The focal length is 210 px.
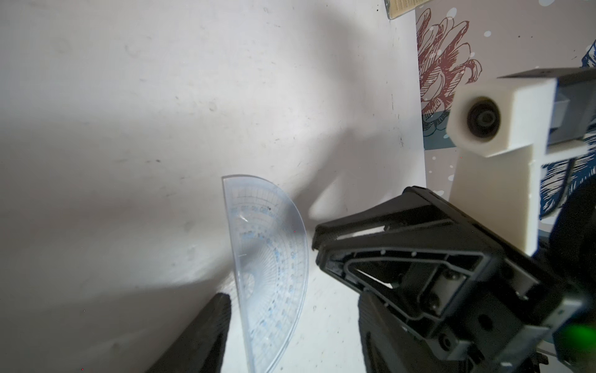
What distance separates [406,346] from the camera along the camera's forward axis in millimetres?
64

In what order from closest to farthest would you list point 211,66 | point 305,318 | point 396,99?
point 211,66, point 305,318, point 396,99

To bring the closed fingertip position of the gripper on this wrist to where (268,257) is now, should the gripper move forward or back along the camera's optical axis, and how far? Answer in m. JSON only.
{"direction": "forward", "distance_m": 0.024}

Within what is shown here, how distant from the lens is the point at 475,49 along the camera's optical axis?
0.46m

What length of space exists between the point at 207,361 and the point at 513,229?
0.485 ft

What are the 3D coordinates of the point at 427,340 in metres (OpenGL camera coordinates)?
(0.073, -0.080, -0.113)

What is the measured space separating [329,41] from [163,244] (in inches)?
7.05

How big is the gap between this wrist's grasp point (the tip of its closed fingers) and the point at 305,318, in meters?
0.06

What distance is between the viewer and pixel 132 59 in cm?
7.1

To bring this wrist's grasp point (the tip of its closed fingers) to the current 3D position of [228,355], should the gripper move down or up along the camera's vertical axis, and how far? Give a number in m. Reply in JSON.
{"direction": "down", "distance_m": 0.028}

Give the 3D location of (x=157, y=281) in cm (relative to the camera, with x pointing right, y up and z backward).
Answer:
(-5.2, -3.5, -7.9)

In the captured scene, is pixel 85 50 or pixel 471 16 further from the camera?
pixel 471 16

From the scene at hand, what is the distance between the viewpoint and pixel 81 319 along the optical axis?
0.06 meters

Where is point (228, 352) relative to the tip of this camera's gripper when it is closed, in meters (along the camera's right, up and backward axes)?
(-0.032, -0.027, -0.006)

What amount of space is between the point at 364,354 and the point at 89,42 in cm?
14.5

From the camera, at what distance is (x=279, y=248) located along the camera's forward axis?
0.413 feet

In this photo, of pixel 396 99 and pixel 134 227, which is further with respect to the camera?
pixel 396 99

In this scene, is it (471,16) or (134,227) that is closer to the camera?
(134,227)

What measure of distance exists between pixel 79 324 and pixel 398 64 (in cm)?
42.8

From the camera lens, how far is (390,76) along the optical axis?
12.15 inches

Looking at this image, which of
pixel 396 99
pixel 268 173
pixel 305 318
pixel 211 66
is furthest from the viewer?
pixel 396 99

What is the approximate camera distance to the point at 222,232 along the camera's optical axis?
9.9cm

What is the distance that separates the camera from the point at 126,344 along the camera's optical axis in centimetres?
7.1

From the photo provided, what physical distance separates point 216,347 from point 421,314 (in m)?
0.10

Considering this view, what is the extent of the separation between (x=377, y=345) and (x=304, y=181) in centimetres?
9.1

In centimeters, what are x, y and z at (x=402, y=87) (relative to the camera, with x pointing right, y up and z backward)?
(18.5, 15.2, -35.8)

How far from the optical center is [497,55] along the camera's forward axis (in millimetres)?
442
